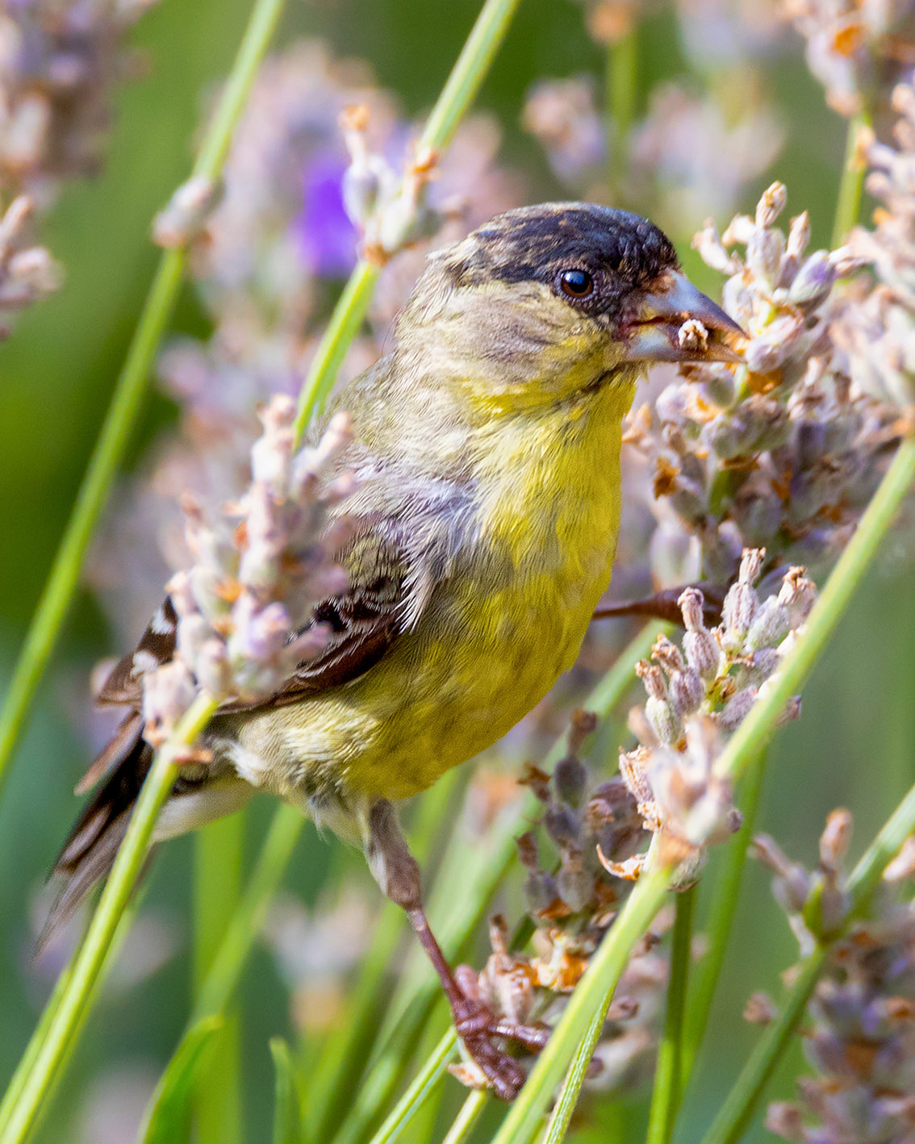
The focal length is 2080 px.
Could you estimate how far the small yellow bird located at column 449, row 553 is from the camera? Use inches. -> 7.7
